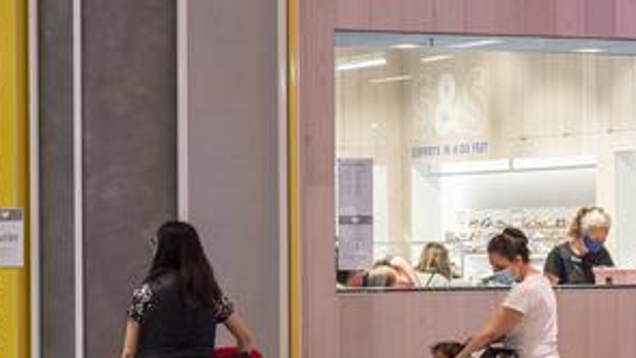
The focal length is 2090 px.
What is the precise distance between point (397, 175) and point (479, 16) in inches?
38.6

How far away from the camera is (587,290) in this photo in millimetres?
11665

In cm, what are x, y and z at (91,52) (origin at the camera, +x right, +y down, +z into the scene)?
(-116, -65, 1073)

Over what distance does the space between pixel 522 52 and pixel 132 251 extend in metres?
2.66

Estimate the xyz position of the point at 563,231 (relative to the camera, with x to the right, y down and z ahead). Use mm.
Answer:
(1408, 304, 12056)

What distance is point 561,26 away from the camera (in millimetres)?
11698

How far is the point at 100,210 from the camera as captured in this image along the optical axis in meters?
10.7

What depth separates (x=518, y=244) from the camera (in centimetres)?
1032

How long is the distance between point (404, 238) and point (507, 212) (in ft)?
2.55

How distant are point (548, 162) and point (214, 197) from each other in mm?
2336

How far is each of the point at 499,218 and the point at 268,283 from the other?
166 cm

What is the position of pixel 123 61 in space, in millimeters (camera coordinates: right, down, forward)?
(-998, -605, 10774)

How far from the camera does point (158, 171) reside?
10791 millimetres

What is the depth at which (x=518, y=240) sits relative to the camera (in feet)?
33.9

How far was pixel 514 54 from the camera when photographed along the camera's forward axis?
11918 millimetres

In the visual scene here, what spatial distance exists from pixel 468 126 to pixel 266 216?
1662mm

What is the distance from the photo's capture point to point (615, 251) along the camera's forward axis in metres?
12.0

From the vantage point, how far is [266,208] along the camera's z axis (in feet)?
35.9
